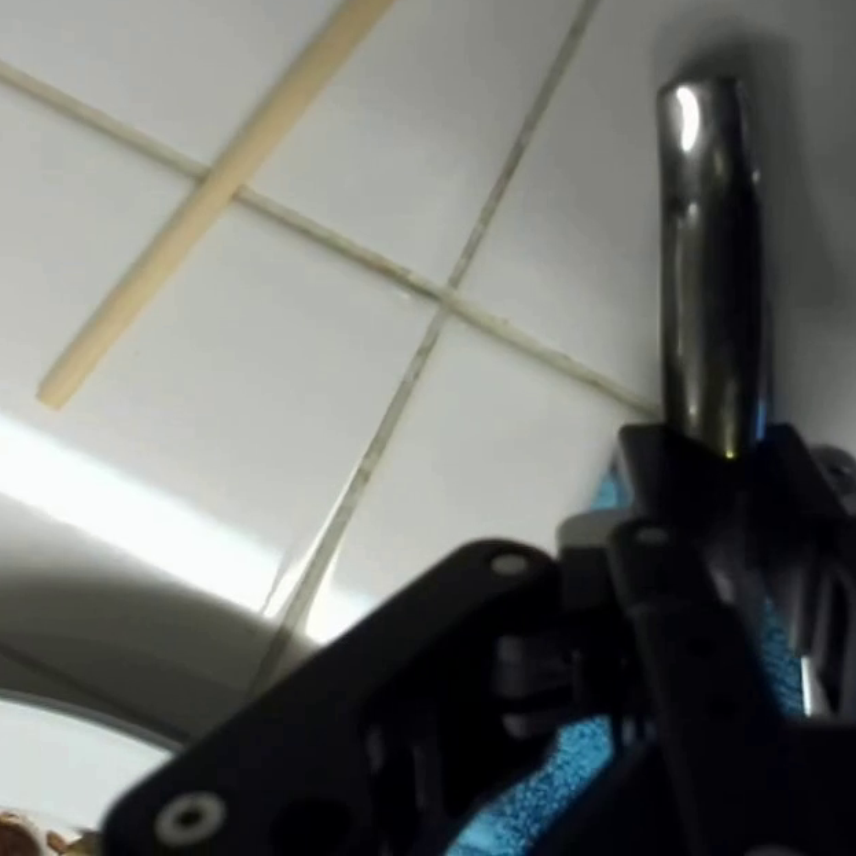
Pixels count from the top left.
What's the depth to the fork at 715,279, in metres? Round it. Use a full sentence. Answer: The range from the camera to the fork at 715,279 is 0.16 m.
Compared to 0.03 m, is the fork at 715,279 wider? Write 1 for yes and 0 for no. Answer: 0
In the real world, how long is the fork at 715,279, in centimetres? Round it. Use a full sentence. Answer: The overall length of the fork at 715,279 works out to 6 cm.
